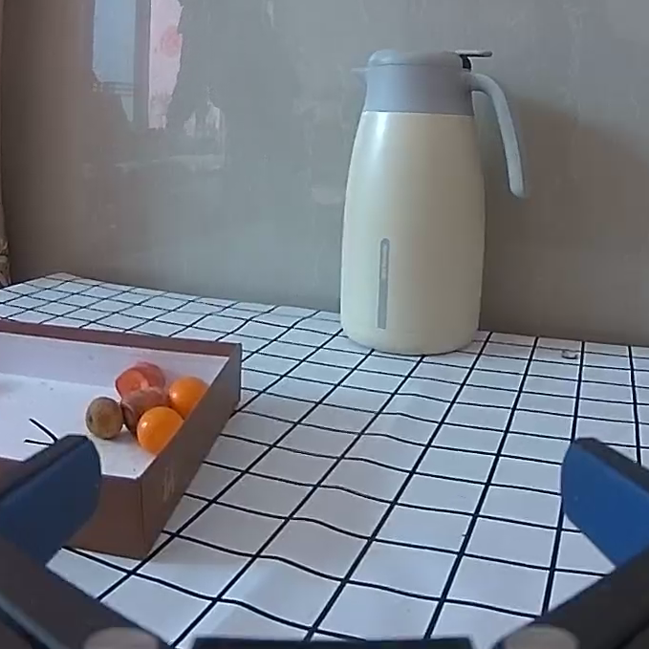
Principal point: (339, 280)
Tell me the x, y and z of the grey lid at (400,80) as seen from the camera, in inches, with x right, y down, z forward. 2.4, -6.9, 24.4
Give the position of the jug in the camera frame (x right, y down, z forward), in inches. 2.7, -1.2, 24.8
